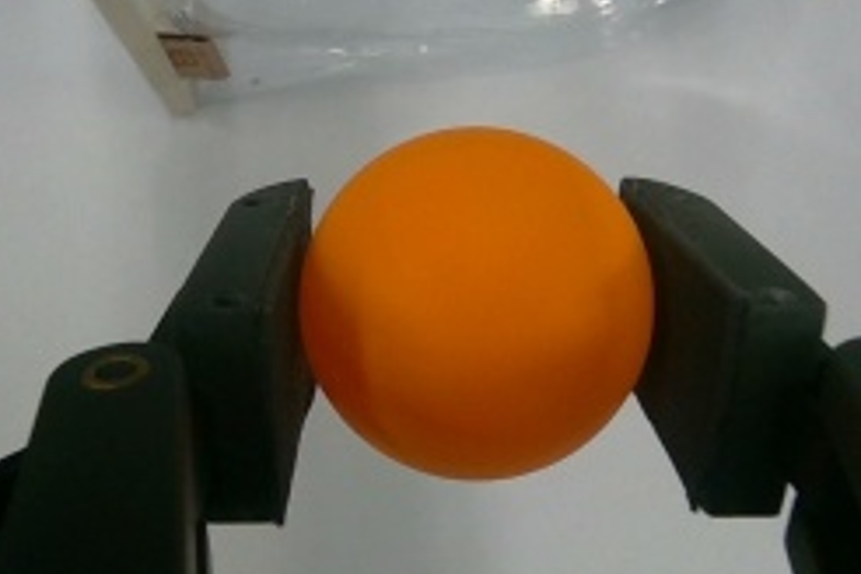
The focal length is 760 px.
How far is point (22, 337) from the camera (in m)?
0.301
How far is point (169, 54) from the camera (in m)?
0.253
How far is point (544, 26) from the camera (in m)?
0.286
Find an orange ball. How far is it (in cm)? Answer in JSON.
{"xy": [477, 299], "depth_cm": 8.2}
